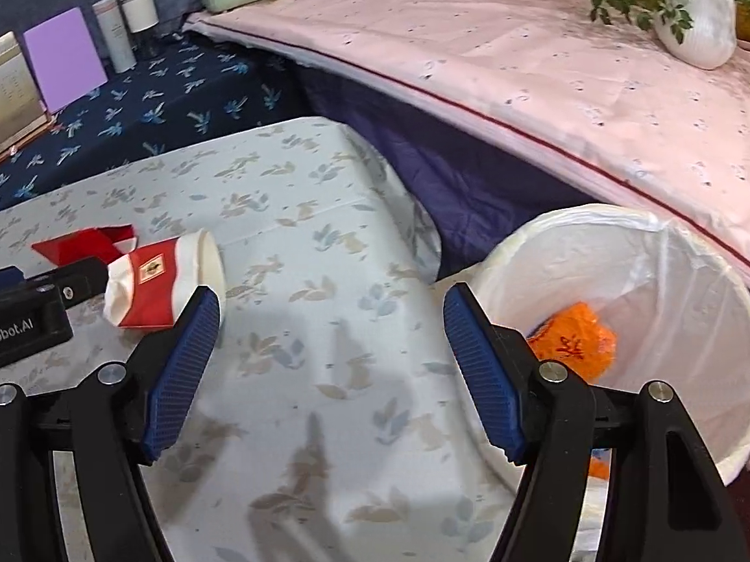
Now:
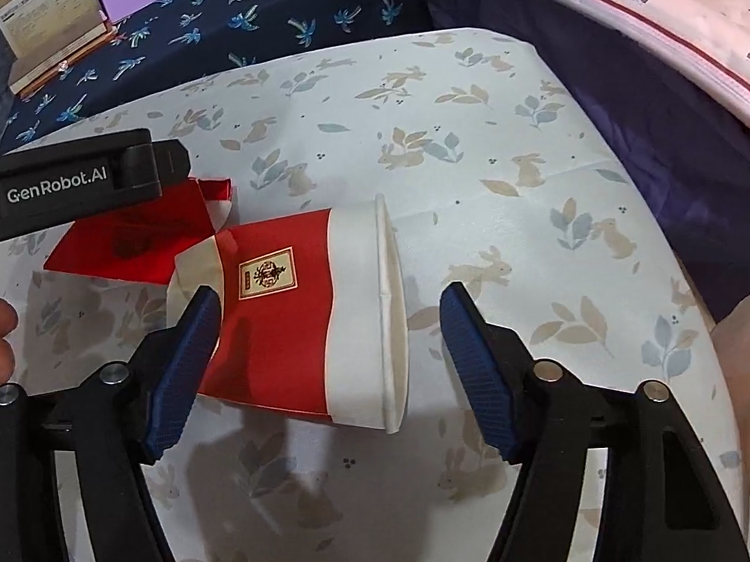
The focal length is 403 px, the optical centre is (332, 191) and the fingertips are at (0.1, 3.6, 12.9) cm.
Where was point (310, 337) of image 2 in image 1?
[167, 292]
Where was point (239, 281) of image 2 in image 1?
[139, 274]
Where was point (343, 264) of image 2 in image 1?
[180, 260]
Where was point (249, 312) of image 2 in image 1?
[144, 287]
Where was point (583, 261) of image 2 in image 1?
[327, 256]
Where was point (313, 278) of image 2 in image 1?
[169, 267]
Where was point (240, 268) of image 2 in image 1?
[140, 268]
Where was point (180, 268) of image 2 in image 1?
[111, 270]
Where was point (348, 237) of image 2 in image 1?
[183, 247]
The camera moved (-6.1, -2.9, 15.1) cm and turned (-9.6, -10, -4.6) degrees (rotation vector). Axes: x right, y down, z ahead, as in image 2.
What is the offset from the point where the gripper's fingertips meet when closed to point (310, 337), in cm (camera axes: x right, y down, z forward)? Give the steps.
Same point in image 1: (167, 292)
Lens distortion: significant, but it mostly cancels in the depth
With the camera's turn undone = (167, 292) rotated by (9.6, 10, 4.6) degrees = (243, 209)
Shift in y = 209 - 337 = -128 px
Pixels from centre = 209 - 191 = 18 px
Depth = (focal length * move down - pixels from centre * move ahead) / shift = (403 * (-2.9) - 18 * 15.1) / (-128) = (-1168.7 - 271.8) / (-128) = -1440.5 / (-128) = 11.3 cm
Right of the camera = (x - centre x) * depth / focal length = (310 - 332) * 11.3 / 403 = -0.6 cm
Down from the camera = (y - centre y) * depth / focal length = (337 - 191) * 11.3 / 403 = 4.1 cm
Offset = (right, down, depth) - fingertips = (-0.6, 4.1, 11.3) - (0.1, 3.6, 12.9) = (-0.7, 0.5, -1.6) cm
Would closing now pinch that exact spot? yes
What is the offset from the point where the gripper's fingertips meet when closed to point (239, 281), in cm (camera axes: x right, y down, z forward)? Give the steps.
Same point in image 1: (139, 274)
Lens distortion: too large to triangulate
Depth: about 14.4 cm
Right of the camera = (x - centre x) * depth / focal length = (239 - 332) * 14.4 / 403 = -3.3 cm
Down from the camera = (y - centre y) * depth / focal length = (281 - 191) * 14.4 / 403 = 3.2 cm
Offset = (right, down, depth) - fingertips = (-3.3, 3.2, 14.4) - (0.1, 3.6, 12.9) = (-3.4, -0.4, 1.5) cm
Would closing now pinch that exact spot? no
